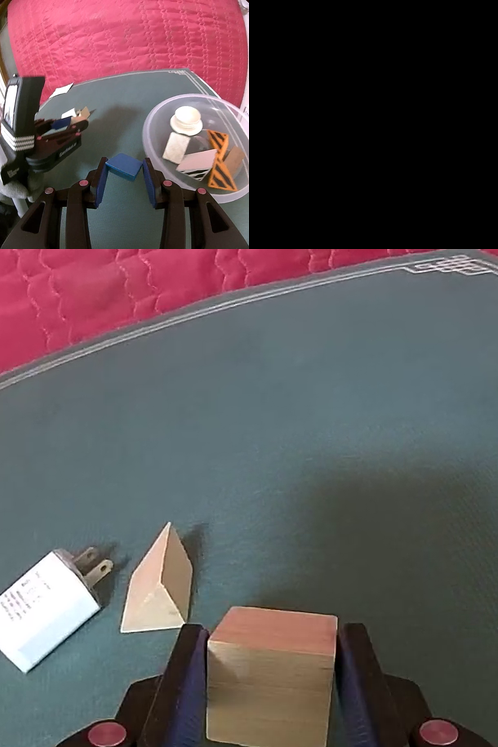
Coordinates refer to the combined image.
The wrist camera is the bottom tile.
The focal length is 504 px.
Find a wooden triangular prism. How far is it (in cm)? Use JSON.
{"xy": [161, 583], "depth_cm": 17.1}
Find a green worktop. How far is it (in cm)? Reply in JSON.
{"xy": [438, 440], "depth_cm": 23.8}
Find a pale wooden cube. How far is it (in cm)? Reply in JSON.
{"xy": [269, 679], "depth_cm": 11.1}
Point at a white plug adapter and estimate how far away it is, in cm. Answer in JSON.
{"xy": [43, 612], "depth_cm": 17.2}
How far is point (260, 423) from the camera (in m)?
0.278
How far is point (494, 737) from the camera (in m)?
0.128
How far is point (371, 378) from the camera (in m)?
0.295
